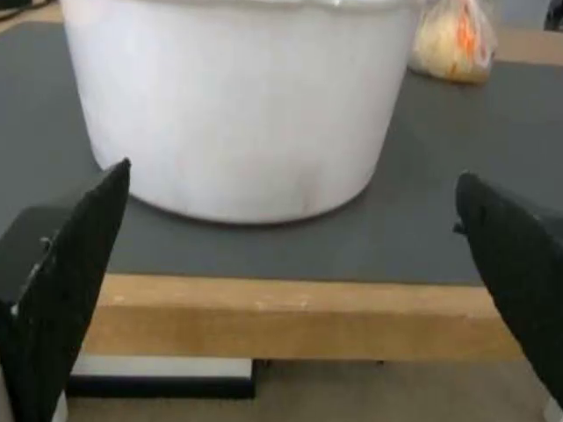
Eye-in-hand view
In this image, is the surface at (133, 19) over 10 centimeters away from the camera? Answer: yes
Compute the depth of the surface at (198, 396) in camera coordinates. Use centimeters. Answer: About 111.6 centimeters.
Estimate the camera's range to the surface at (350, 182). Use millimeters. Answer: The camera is 232 millimeters from the surface at (350, 182).
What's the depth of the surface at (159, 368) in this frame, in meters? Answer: 1.109 meters.
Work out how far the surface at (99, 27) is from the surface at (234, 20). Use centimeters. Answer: Looks like 6.4 centimeters.
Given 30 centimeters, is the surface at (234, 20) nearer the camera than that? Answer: yes
